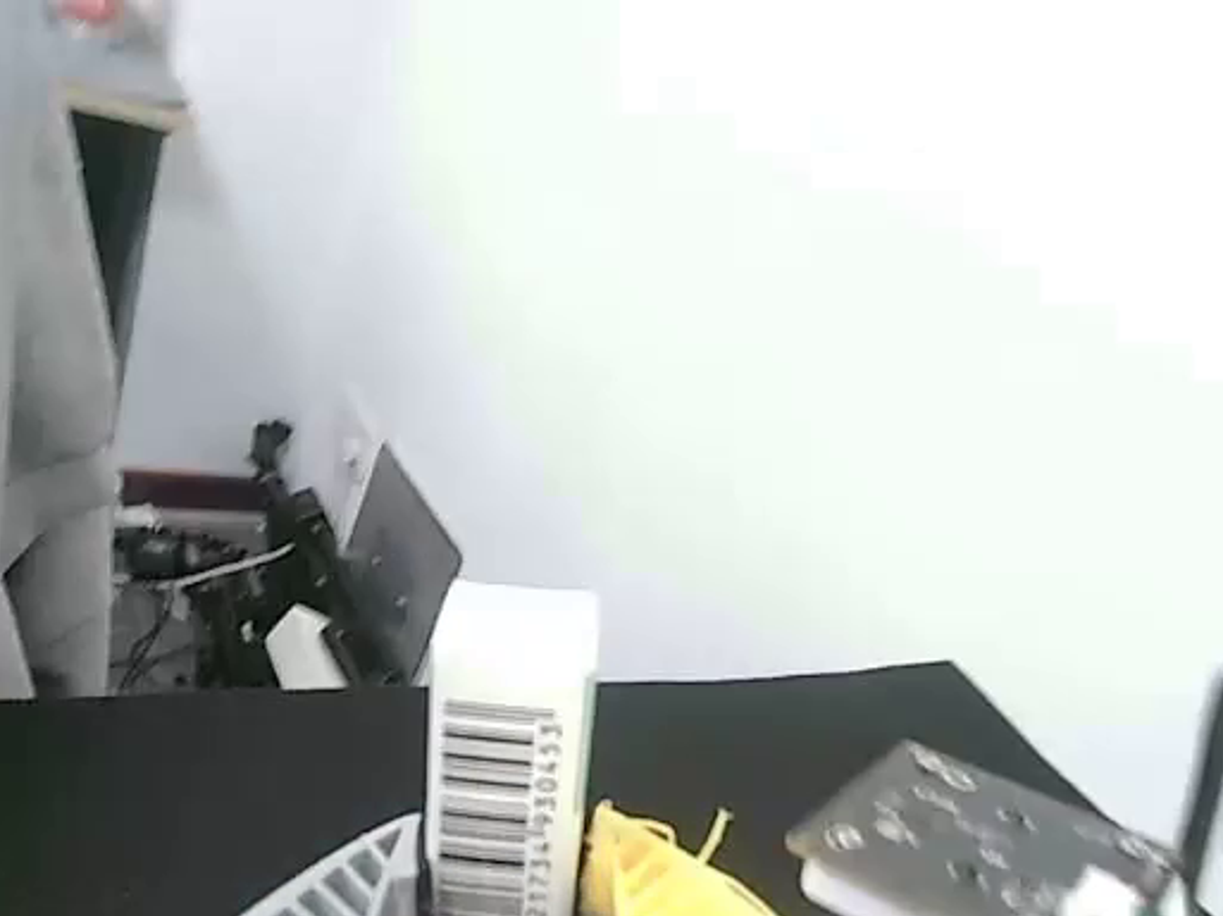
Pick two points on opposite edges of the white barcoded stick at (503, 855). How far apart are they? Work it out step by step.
True span ≈ 1.9 cm
Opposite edges: (425, 849), (577, 862)
Apparent span = √((577 - 425)² + (862 - 849)²) = 153 px
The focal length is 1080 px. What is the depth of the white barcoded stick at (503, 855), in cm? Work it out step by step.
Distance from the camera = focal length · true span / apparent span = 1080 · 1.9 / 153 = 13.4 cm
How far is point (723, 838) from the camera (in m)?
0.505
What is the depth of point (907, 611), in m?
0.782
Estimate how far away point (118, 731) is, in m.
0.433
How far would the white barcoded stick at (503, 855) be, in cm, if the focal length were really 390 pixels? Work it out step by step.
Distance from the camera = focal length · true span / apparent span = 390 · 1.9 / 153 = 4.8 cm
